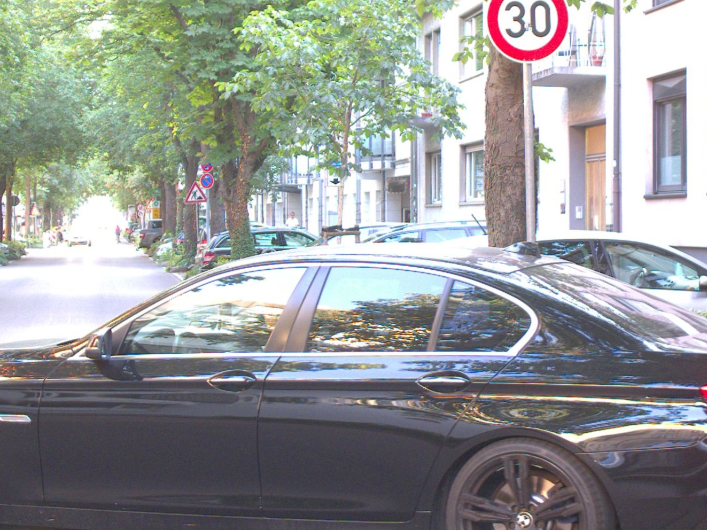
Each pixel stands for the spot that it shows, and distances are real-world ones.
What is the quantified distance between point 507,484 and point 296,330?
1.12 metres

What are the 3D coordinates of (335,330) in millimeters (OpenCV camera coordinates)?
(-77, 279, 7882)

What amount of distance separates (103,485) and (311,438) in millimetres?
1110

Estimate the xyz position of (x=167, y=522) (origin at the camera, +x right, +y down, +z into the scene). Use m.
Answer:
(-0.83, 1.15, 8.22)

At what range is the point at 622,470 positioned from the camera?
7.31 meters

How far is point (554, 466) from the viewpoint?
24.2 ft

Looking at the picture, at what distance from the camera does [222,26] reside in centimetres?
3623

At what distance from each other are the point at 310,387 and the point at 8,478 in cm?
175

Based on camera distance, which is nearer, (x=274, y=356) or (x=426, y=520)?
(x=426, y=520)

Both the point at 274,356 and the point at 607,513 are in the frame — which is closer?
the point at 607,513

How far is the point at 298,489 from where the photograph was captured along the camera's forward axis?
7.82 m

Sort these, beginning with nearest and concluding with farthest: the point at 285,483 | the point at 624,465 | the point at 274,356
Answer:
the point at 624,465, the point at 285,483, the point at 274,356

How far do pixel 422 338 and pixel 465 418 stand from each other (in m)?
1.81

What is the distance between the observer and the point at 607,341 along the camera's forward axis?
7499mm

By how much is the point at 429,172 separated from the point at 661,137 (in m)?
22.5

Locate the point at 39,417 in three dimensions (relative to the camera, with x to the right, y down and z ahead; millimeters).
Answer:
(-1430, 688, 8326)

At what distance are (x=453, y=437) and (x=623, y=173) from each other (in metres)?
25.0

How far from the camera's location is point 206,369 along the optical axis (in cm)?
808

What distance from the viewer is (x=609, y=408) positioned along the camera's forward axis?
24.6 feet

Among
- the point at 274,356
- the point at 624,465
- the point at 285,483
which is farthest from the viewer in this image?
the point at 274,356

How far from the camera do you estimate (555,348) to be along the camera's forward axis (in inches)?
298

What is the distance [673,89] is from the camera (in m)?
29.8

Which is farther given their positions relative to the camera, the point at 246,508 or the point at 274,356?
the point at 274,356
